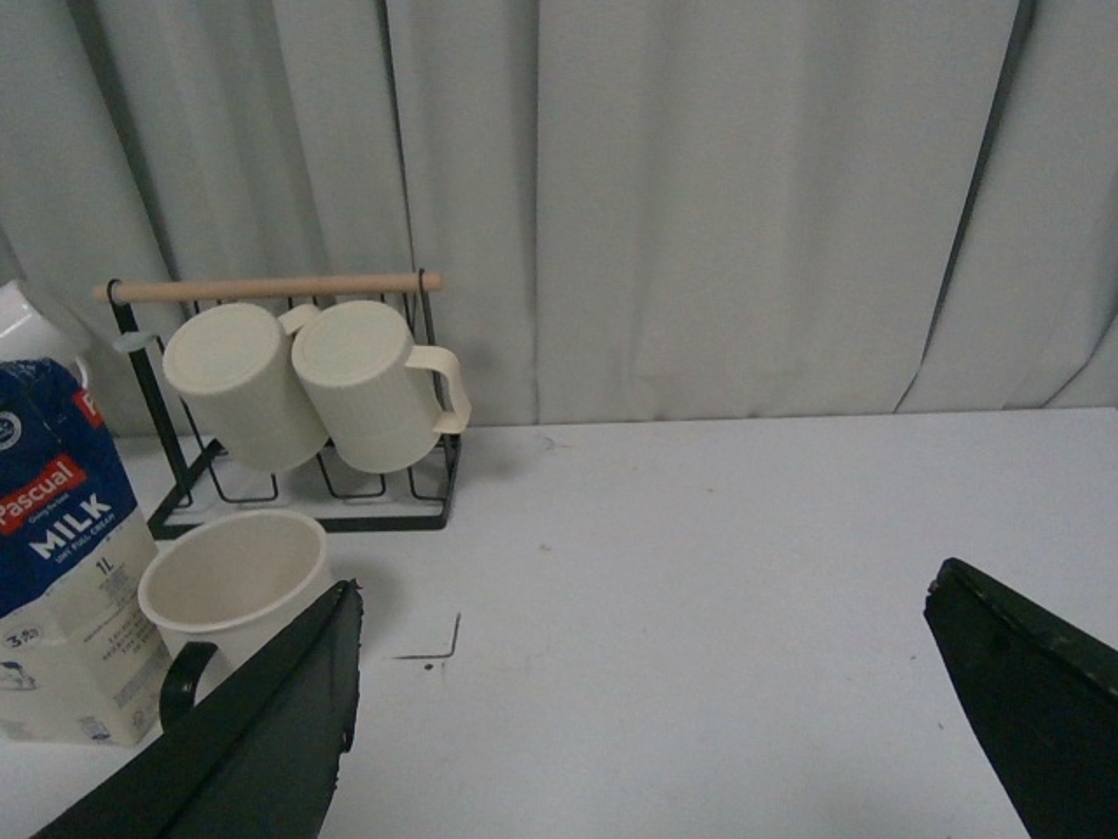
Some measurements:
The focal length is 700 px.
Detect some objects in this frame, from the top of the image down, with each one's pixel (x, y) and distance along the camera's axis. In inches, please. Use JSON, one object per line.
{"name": "white mug", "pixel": [27, 332], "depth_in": 19.1}
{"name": "white mug", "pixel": [231, 364], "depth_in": 16.9}
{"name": "white mug", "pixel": [362, 369], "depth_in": 16.8}
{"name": "black wire dish rack", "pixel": [343, 499], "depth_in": 21.7}
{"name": "white mug", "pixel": [233, 582], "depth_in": 16.1}
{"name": "milk carton", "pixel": [81, 661], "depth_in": 13.3}

